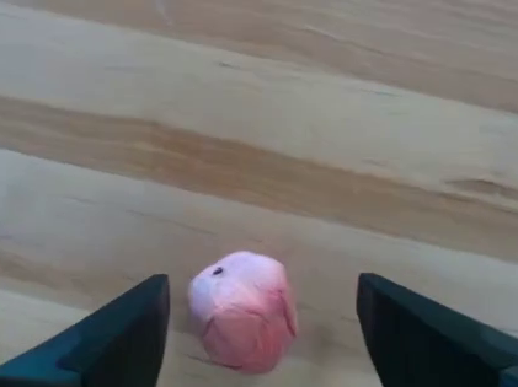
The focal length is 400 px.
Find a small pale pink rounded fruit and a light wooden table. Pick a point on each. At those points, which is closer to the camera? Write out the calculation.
Small pale pink rounded fruit: pixel (243, 311), depth ≈ 10.0 cm
Light wooden table: pixel (420, 135), depth ≈ 12.1 cm
Depths: 10.0 < 12.1
Answer: small pale pink rounded fruit
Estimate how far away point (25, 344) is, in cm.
12.6
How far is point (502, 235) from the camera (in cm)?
12.2
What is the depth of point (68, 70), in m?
0.123
